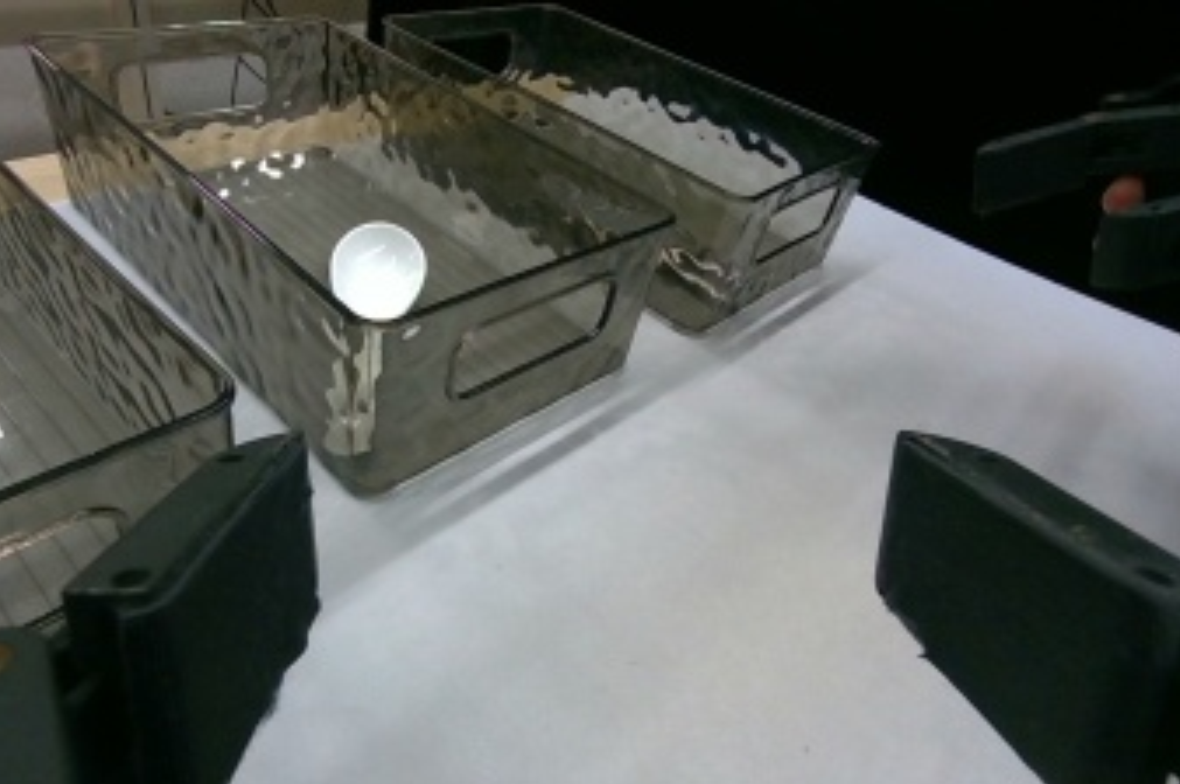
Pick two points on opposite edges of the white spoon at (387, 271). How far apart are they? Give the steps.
Real size ≈ 4.2 cm
Endpoints: (330, 271), (425, 271)
Apparent size = 425 − 330 = 95 px
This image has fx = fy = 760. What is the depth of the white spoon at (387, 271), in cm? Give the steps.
Depth = focal length × real size / apparent size = 760 × 4.2 / 95 = 33.6 cm
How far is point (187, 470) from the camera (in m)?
0.18
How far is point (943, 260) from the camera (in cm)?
50.9
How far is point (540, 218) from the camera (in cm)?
36.2
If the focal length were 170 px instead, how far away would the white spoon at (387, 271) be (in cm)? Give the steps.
Depth = focal length × real size / apparent size = 170 × 4.2 / 95 = 7.5 cm
